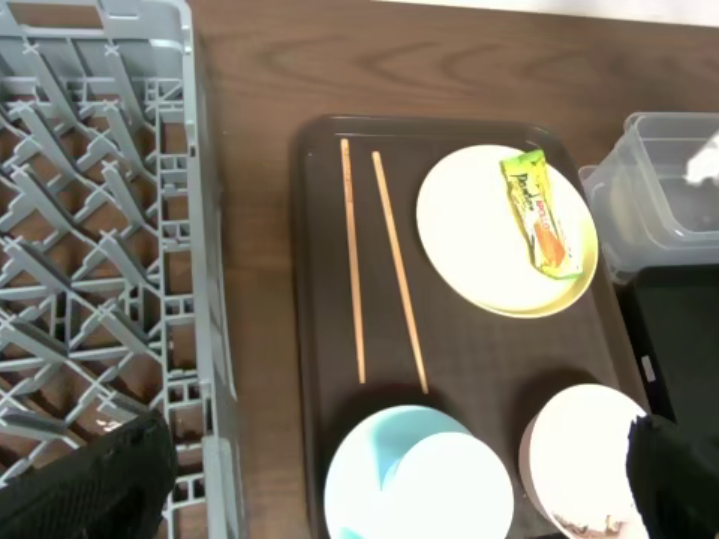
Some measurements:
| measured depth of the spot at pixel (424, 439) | 0.305 m |
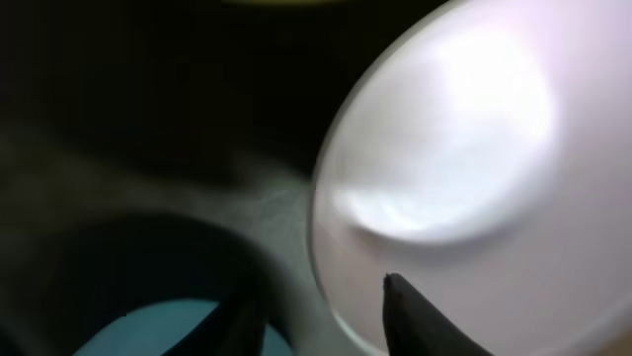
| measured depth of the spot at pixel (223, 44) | 0.106 m |
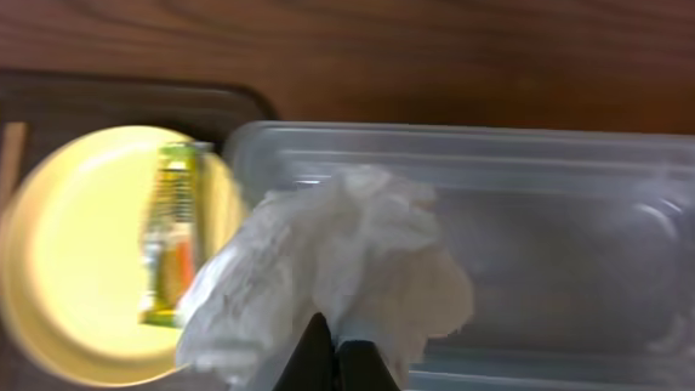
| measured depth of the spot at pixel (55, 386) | 0.275 m |
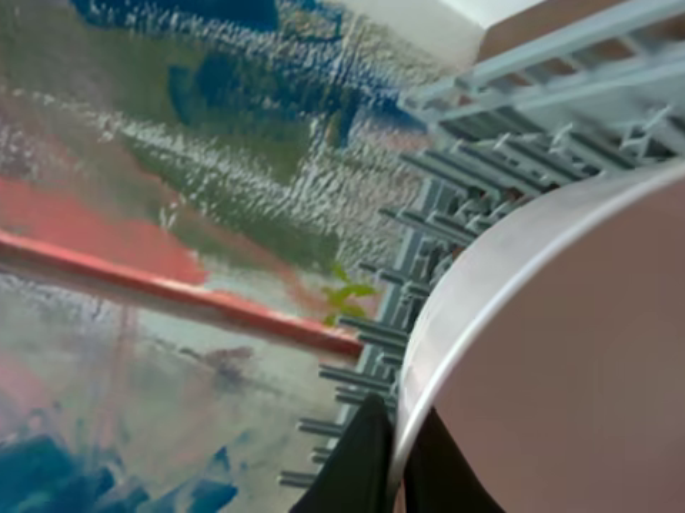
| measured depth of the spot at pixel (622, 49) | 0.226 m |
